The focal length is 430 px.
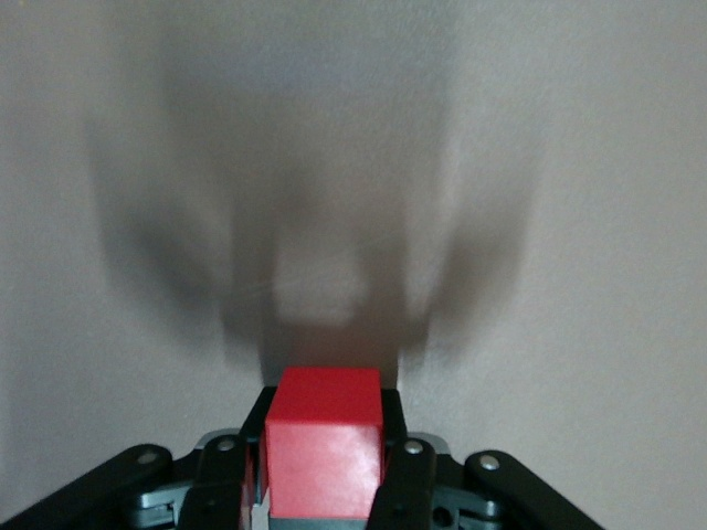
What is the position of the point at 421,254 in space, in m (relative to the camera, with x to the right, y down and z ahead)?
(0.021, -0.005, 0.138)

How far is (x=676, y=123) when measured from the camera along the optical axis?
0.122 m

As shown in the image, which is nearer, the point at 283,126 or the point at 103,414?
the point at 283,126

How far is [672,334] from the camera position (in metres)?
0.138

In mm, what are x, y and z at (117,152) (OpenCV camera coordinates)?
(-73, -36, 130)

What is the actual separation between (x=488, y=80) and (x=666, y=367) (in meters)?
0.111

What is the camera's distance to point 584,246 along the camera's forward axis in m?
0.134

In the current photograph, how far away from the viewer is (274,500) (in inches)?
4.85

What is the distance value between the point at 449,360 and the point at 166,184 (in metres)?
0.109

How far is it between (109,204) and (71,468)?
0.112m

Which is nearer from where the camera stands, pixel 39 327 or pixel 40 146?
pixel 40 146

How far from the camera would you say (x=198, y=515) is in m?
0.084

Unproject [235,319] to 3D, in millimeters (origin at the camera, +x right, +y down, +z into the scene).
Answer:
(-41, 17, 145)

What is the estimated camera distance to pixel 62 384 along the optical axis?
0.159 meters

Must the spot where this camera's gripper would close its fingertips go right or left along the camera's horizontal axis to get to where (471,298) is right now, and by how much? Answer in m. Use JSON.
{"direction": "right", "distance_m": 0.048}

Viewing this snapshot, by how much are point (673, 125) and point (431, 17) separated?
0.076 meters

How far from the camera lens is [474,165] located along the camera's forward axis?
129 mm

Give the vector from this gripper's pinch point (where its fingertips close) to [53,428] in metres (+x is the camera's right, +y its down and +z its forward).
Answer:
(-0.108, 0.000, 0.001)

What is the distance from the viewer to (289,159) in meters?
0.128

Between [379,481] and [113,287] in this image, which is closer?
[379,481]

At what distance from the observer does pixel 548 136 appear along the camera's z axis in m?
0.125

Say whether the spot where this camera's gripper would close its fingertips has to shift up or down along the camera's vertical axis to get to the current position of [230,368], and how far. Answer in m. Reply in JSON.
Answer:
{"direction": "up", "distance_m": 0.027}

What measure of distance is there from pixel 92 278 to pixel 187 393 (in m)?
0.052

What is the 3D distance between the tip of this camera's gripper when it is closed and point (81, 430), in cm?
9.7

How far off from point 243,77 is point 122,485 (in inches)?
4.37
